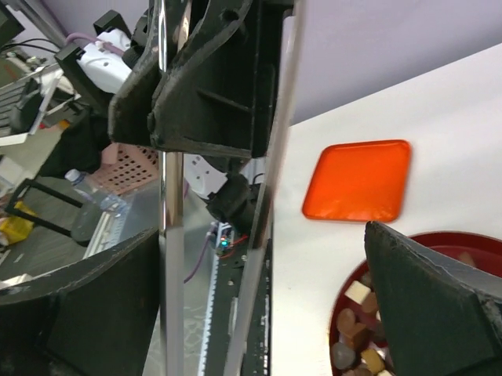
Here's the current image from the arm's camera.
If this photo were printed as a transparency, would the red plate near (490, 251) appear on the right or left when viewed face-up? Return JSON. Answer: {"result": "right"}
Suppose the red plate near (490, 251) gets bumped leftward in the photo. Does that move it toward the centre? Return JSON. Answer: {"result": "yes"}
